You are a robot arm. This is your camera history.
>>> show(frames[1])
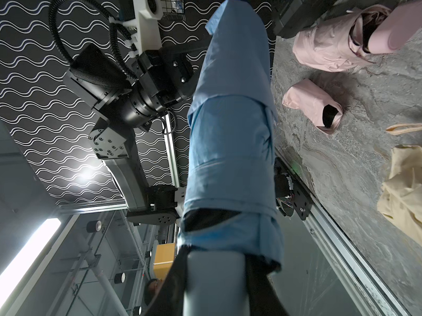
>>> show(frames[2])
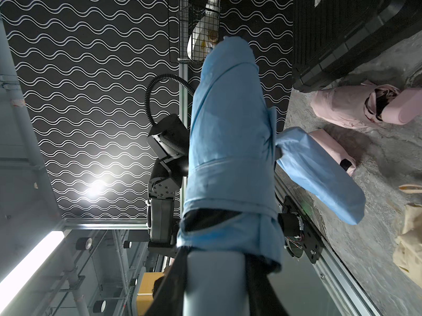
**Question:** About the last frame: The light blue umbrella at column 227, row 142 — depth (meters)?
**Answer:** around 0.094 m

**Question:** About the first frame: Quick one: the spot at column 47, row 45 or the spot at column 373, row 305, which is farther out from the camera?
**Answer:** the spot at column 47, row 45

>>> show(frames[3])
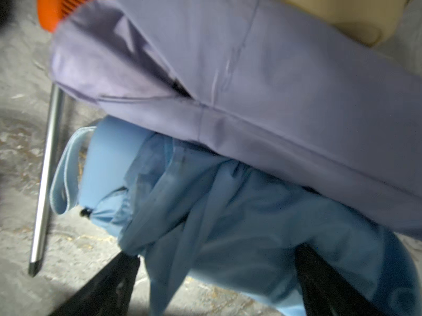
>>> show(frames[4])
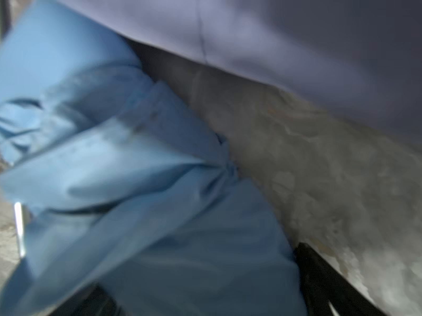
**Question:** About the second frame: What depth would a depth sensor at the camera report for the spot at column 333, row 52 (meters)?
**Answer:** around 0.317 m

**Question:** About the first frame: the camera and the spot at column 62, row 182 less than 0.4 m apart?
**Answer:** no

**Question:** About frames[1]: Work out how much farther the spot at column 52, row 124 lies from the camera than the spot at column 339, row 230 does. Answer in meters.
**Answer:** around 0.308 m

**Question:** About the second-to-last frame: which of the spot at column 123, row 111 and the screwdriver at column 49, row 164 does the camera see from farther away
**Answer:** the screwdriver at column 49, row 164

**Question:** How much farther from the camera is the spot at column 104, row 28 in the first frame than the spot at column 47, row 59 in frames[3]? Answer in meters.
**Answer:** 0.442 m

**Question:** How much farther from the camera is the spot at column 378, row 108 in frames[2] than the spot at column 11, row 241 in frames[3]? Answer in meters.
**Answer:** 0.145 m

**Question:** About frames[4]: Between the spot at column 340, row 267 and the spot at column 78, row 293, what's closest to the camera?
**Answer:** the spot at column 78, row 293

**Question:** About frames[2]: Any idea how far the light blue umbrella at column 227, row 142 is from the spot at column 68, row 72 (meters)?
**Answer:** around 0.760 m

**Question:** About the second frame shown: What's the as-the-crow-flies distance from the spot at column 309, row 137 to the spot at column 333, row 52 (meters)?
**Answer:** around 0.178 m

